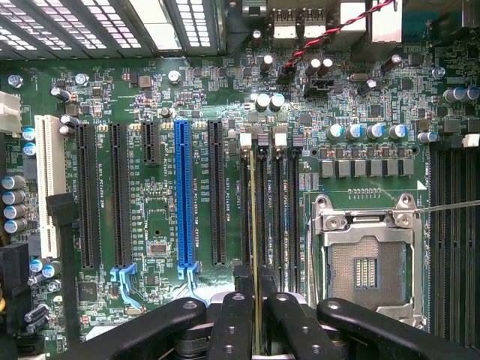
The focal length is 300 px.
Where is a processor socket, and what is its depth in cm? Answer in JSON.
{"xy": [365, 262], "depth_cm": 19.2}
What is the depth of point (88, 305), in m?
0.193
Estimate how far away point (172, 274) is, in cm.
19.3
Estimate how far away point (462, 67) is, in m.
0.192
